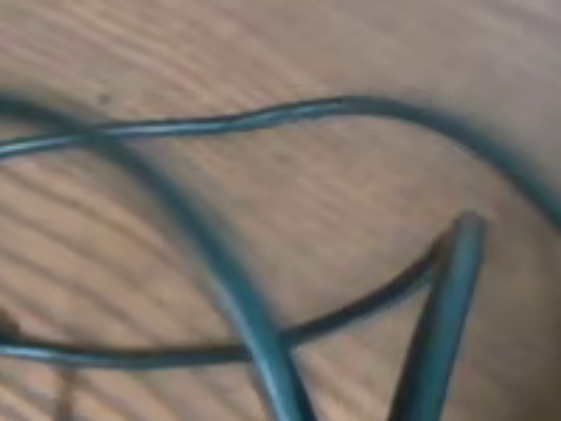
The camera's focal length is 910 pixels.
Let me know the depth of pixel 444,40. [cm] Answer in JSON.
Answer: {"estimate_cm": 26.5}
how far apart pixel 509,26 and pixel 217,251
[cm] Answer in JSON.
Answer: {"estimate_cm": 10.5}
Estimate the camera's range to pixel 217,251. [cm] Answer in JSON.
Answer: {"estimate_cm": 24.7}
